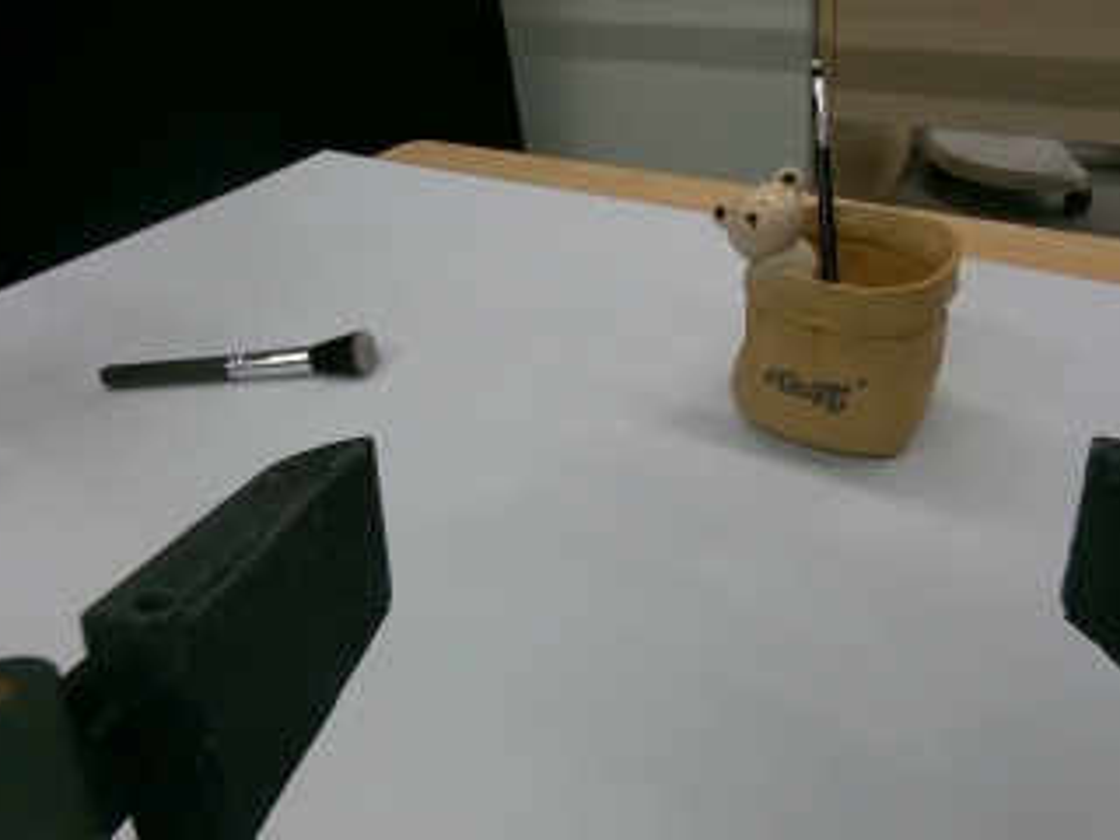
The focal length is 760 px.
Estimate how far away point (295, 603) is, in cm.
7.2
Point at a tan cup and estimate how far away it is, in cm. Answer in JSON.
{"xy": [845, 341], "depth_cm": 26.6}
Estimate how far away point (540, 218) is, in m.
0.516
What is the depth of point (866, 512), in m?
0.276
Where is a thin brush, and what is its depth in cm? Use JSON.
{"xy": [344, 358], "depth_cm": 37.5}
